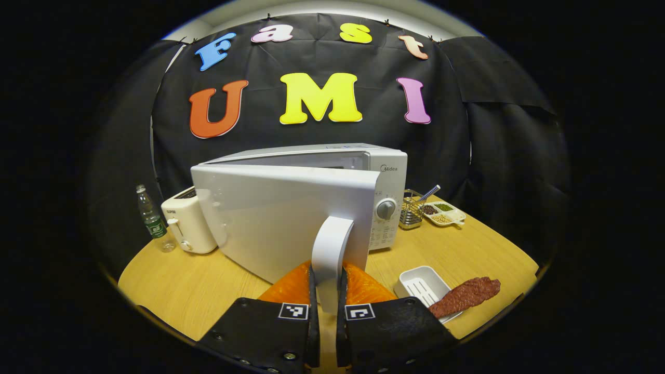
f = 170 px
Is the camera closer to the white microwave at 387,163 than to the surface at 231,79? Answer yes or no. Yes
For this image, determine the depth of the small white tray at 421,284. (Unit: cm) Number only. 21.2
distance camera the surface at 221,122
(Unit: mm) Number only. 522
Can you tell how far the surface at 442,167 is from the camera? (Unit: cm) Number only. 70.9
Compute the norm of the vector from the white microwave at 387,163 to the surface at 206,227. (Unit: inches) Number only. 16.2
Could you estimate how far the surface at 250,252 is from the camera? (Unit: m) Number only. 0.207
